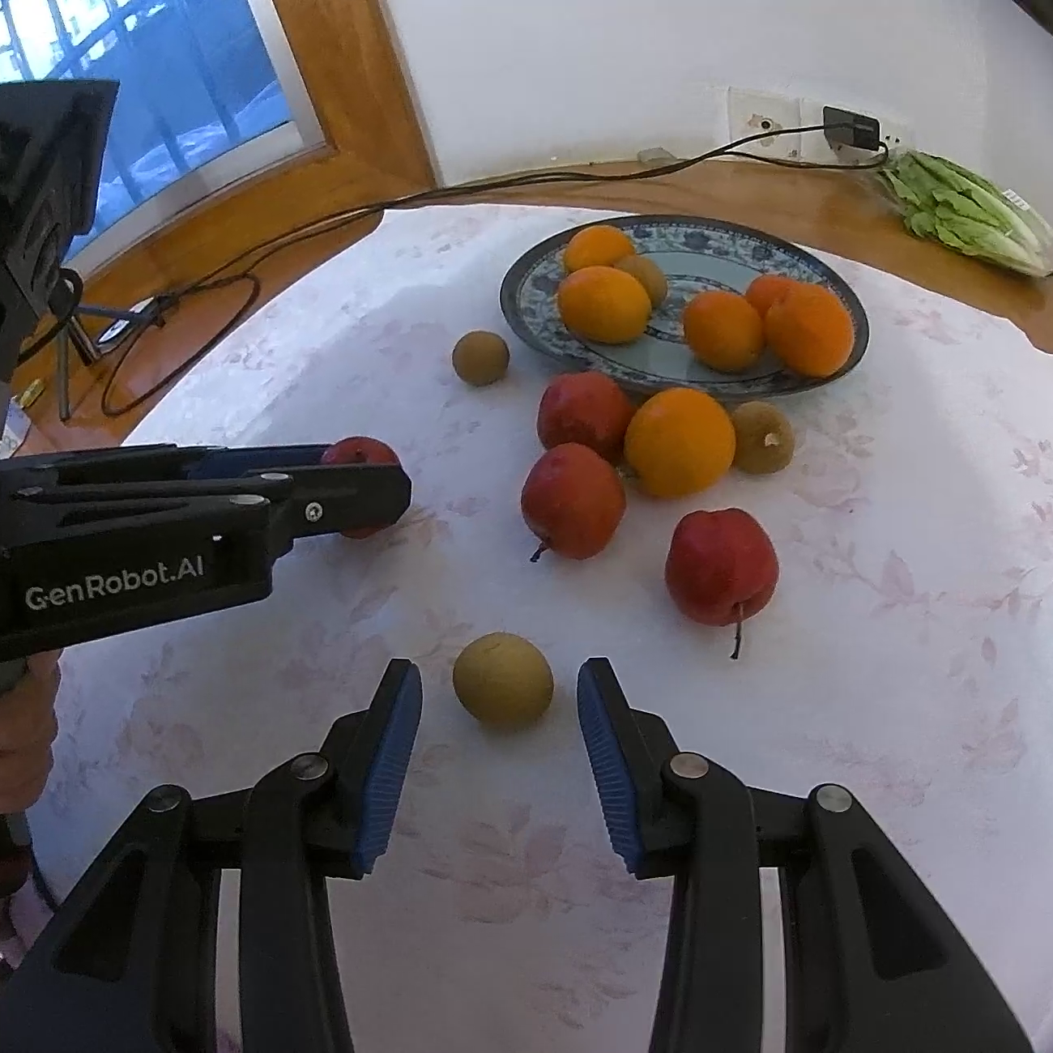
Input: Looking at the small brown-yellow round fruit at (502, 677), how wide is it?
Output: 2.6 cm.
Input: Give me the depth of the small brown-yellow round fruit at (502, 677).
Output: 11.7 cm.
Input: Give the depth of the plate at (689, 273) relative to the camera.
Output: 22.6 cm.
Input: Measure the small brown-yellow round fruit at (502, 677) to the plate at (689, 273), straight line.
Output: 23.0 cm.
